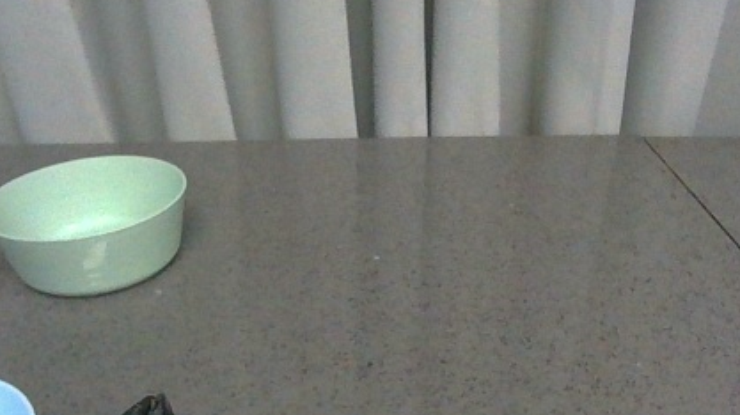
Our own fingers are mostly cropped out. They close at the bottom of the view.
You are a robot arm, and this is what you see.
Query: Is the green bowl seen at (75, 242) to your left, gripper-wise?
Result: Yes
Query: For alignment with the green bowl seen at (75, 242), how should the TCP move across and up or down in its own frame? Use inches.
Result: Left by 6.8 in, then down by 4.5 in
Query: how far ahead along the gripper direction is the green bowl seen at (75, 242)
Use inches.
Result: ~9.9 in
